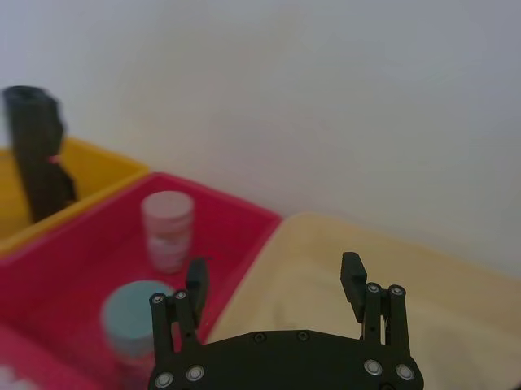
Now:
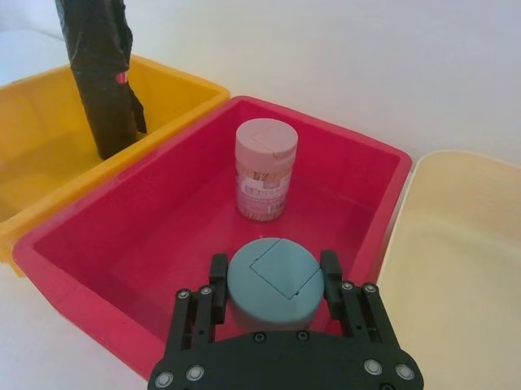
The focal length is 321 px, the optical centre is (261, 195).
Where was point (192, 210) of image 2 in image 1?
[109, 265]
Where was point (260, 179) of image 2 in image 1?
[162, 238]
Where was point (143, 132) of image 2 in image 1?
[72, 200]
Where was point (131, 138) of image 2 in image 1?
[60, 205]
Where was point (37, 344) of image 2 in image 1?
out of view
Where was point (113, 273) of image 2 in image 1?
[30, 320]
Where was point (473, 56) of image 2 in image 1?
[326, 145]
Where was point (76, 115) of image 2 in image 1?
[13, 186]
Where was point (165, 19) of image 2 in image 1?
[103, 107]
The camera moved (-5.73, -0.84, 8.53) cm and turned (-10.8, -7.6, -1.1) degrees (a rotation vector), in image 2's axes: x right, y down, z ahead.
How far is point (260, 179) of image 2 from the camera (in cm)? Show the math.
Same point in image 1: (162, 238)
Lens distortion: small
Without the rotation = (162, 238) rotated by (10.8, 7.6, 1.1) degrees = (207, 175)
Parallax in x = 207 - 260 = -53 px
Pixels from centre = 207 - 261 = -54 px
Depth = (focal length * move right - pixels from centre * move ahead) / parallax = (321 * (-5.73) - (-54) * 8.53) / (-53) = (-1839.33 - (-460.62)) / (-53) = -1378.71 / (-53) = 26.0 cm
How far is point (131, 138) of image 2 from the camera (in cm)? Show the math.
Same point in image 1: (60, 205)
Lens distortion: small
Without the rotation = (60, 205) rotated by (10.8, 7.6, 1.1) degrees = (113, 142)
Parallax in x = 113 - 131 = -18 px
Pixels from centre = 113 - 261 = -148 px
Depth = (focal length * move right - pixels from centre * move ahead) / parallax = (321 * (-5.73) - (-148) * 8.53) / (-18) = (-1839.33 - (-1262.44)) / (-18) = -576.89 / (-18) = 32.0 cm
